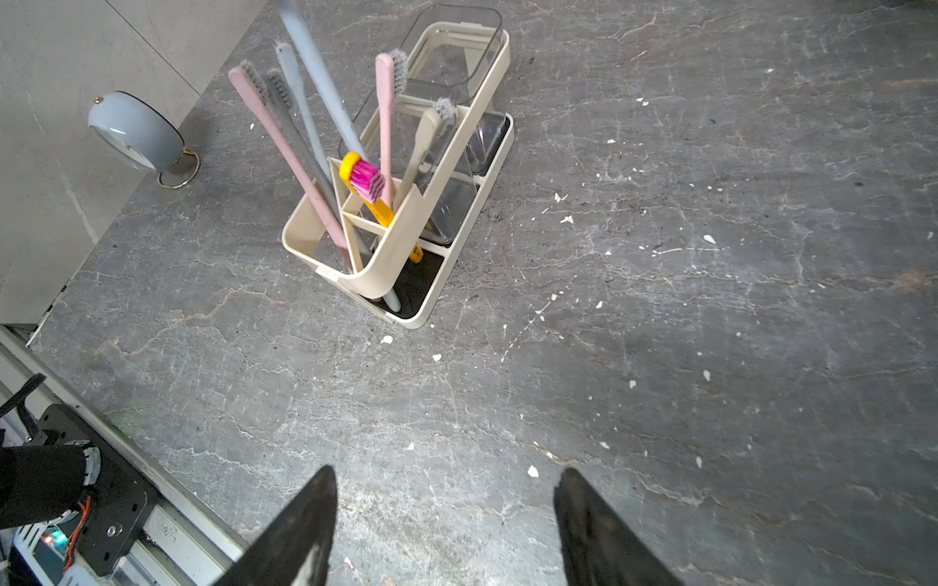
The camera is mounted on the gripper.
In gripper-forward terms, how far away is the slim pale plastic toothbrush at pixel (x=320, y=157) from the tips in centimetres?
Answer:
18.7
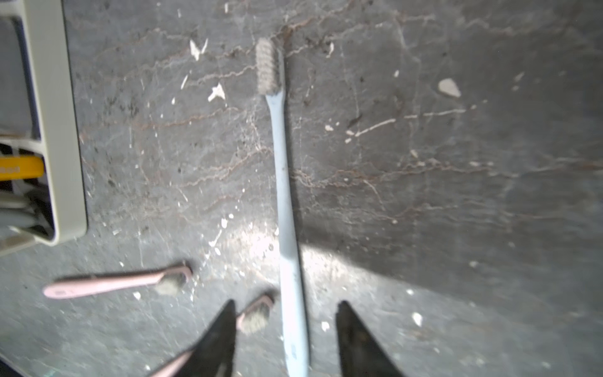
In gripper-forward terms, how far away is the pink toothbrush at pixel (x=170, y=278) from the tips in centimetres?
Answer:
3.8
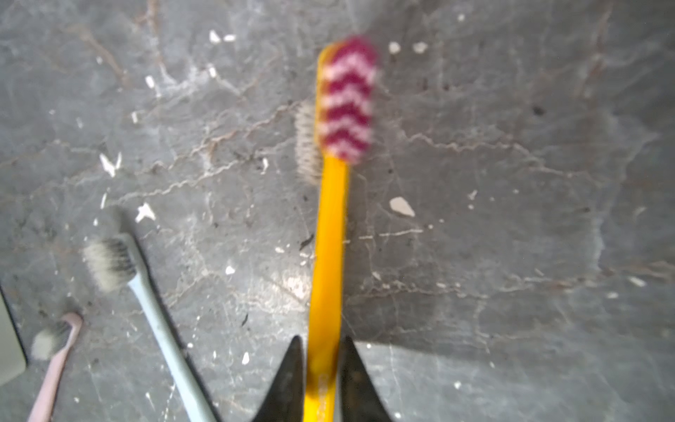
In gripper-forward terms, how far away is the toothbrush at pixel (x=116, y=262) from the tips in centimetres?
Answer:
2.3
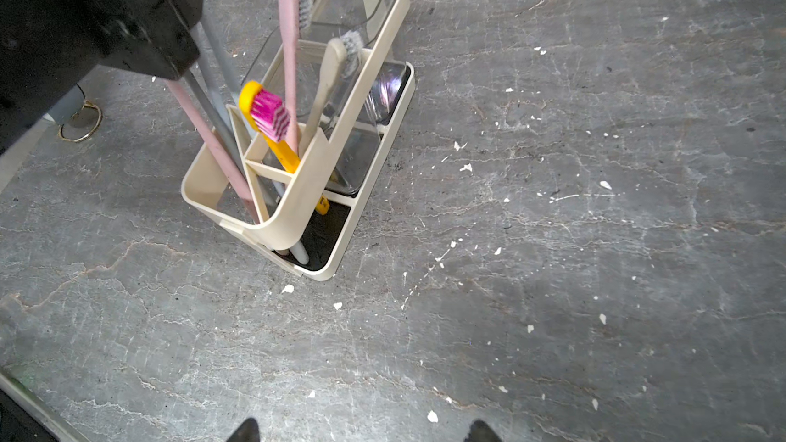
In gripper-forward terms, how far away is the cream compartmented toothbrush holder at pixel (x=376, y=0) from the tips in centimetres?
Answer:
27.0
